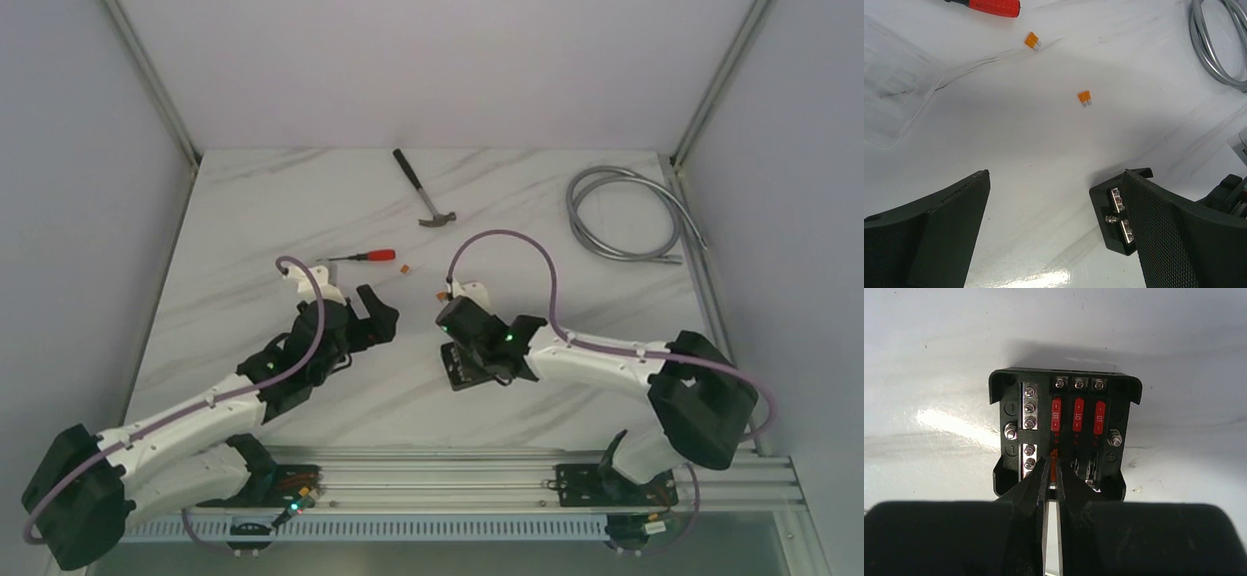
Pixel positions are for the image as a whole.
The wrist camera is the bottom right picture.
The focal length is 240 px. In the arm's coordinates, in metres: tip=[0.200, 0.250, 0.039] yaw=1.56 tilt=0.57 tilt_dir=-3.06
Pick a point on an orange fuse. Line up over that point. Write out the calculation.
Orange fuse: at (1054, 456)
Going straight down, the gripper lands at: (1052, 444)
Offset right in the picture ≈ 0.004 m
Offset up in the picture ≈ 0.005 m, ignoring height (the point only appears below the landing spot because of the viewpoint)
Picture right, in the arm's axes = (cos(yaw), sin(yaw)) = (cos(1.56), sin(1.56)) = (0.011, 1.000)
Picture up, in the arm's axes = (-sin(yaw), cos(yaw)) = (-1.000, 0.011)
Move = offset right × picture right + offset up × picture up = 0.004 × (0.011, 1.000) + 0.005 × (-1.000, 0.011) = (-0.005, 0.004) m
Goal = tip + move = (0.200, 0.250) + (-0.005, 0.004) = (0.195, 0.254) m
Length of the move = √((-0.005)² + 0.004²) = 0.006 m
Lined up to begin with (within 0.02 m)? 0.006 < 0.02, so yes
